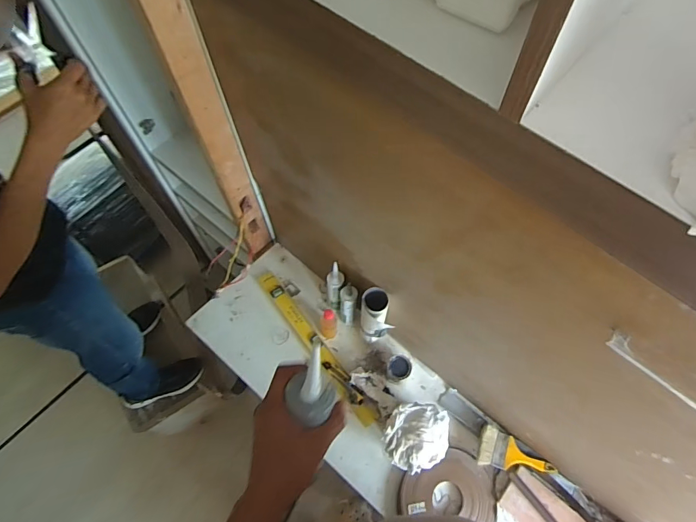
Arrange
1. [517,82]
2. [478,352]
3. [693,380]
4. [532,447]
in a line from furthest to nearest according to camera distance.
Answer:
[532,447] → [478,352] → [693,380] → [517,82]

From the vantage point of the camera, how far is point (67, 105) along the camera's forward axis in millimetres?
690

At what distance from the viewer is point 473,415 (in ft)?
4.11

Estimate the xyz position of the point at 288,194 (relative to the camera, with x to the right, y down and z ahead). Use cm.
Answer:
(-15.6, -17.7, 115.9)

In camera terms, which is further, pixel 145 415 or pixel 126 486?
pixel 126 486

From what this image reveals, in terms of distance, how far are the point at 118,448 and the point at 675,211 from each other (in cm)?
211.2

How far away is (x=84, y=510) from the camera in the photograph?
1.73 metres

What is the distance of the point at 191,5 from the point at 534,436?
1289 mm

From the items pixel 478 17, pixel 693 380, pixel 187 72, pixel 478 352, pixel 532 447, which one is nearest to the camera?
pixel 478 17

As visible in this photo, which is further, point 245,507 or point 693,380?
point 693,380

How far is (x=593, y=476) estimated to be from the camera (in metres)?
1.02

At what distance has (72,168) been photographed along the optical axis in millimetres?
1680

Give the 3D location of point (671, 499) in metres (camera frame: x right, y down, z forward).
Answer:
(0.674, 0.499, 0.828)

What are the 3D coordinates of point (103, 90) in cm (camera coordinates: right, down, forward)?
(-71.4, -50.1, 131.4)

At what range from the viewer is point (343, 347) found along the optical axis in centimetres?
135.0

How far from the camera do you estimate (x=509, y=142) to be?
381 millimetres

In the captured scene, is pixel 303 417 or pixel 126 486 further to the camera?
pixel 126 486

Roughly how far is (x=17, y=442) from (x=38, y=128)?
5.813 feet

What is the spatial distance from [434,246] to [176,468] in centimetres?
161.0

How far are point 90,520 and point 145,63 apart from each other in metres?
1.68

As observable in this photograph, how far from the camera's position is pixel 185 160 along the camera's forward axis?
1650 millimetres

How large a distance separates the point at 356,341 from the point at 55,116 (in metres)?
0.94

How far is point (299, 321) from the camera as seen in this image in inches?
54.78
